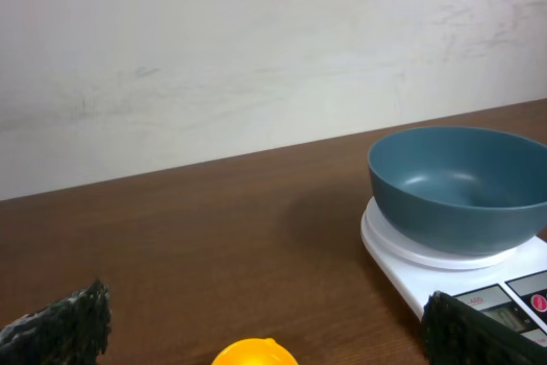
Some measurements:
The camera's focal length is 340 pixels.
### In which lateral direction, left or right, does the yellow scoop sit relative to the gripper?
left

### Give the horizontal offset in the image from the fingertips to the bowl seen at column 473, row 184. Use metres.
right 0.222

### What side-to-side motion aligns the claw with the scale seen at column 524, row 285 in metres?
right 0.212

### How far must the end effector move forward until its tips are level with the yellow scoop in metres? Digits only.
0.096

### How far does the hand need to go straight ahead to be even with the bowl in metres? Digits only.
0.264

### Estimate how much forward motion is left before the fingertips draw even with the scale. Use metres. Digits only.
0.146

